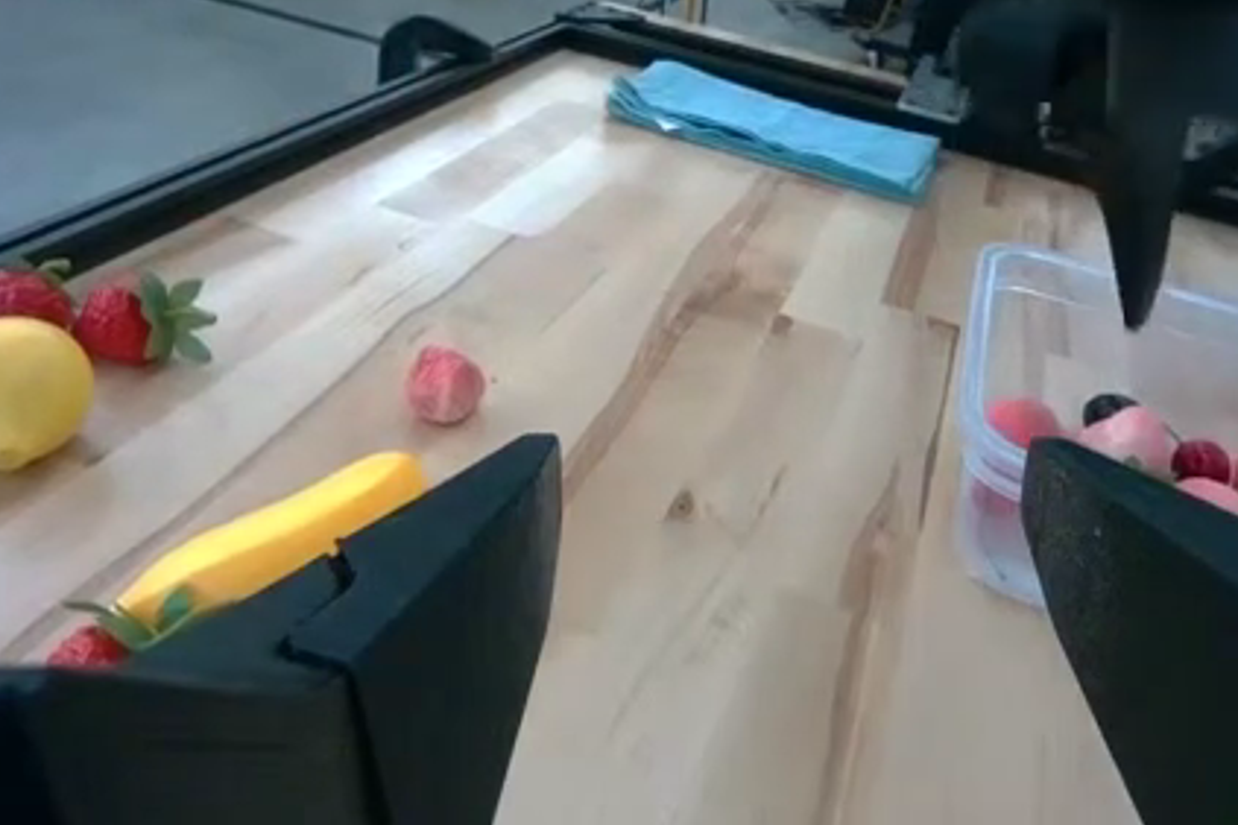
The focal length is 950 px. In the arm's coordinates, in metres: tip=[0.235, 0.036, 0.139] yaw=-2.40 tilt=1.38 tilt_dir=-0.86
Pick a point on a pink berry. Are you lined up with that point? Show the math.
Pink berry: pixel (446, 384)
Spot straight below the gripper: below the picture
Gap right in the picture ≈ -0.088 m
Gap up in the picture ≈ 0.207 m
Picture right, in the arm's axes = (cos(yaw), sin(yaw)) = (cos(-2.40), sin(-2.40)) = (-0.737, -0.675)
Picture up, in the arm's axes = (-sin(yaw), cos(yaw)) = (0.675, -0.737)
Move = gap right × picture right + gap up × picture up = -0.088 × (-0.737, -0.675) + 0.207 × (0.675, -0.737) = (0.205, -0.093) m
Goal = tip + move = (0.235, 0.036) + (0.205, -0.093) = (0.440, -0.057) m
Length of the move = √(0.205² + (-0.093)²) = 0.225 m
Lined up (within 0.02 m)? 0.225 ≥ 0.02, so no
